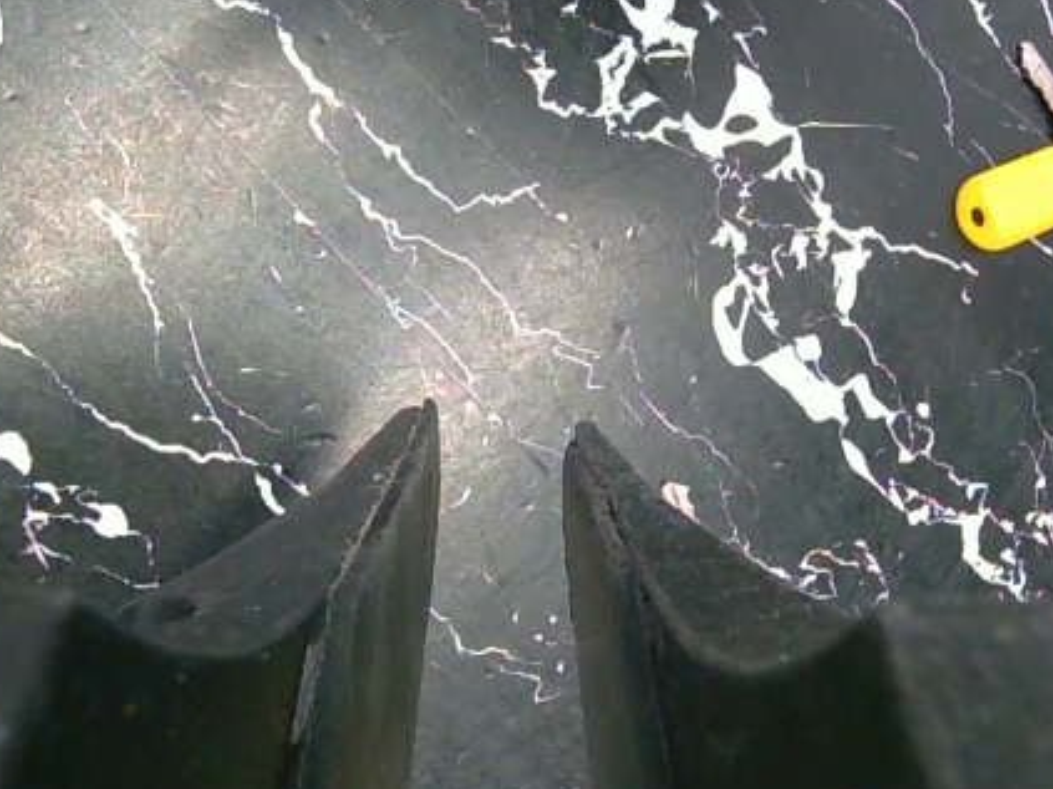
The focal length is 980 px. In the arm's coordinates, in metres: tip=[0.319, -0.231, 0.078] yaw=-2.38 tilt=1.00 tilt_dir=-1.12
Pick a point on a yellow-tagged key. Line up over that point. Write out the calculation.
Yellow-tagged key: pixel (1021, 200)
Going straight down, the gripper lands at: (372, 417)
Gap right in the picture ≈ 0.186 m
Gap up in the picture ≈ 0.059 m
Picture right, in the arm's axes = (cos(yaw), sin(yaw)) = (cos(-2.38), sin(-2.38)) = (-0.724, -0.690)
Picture up, in the arm's axes = (-sin(yaw), cos(yaw)) = (0.690, -0.724)
Move = gap right · picture right + gap up · picture up = 0.186 · (-0.724, -0.690) + 0.059 · (0.690, -0.724) = (-0.094, -0.171) m
Goal = tip + move = (0.319, -0.231) + (-0.094, -0.171) = (0.225, -0.402) m
Distance to move = √((-0.094)² + (-0.171)²) = 0.195 m
Lined up before the move (within 0.02 m)? 0.195 ≥ 0.02, so no
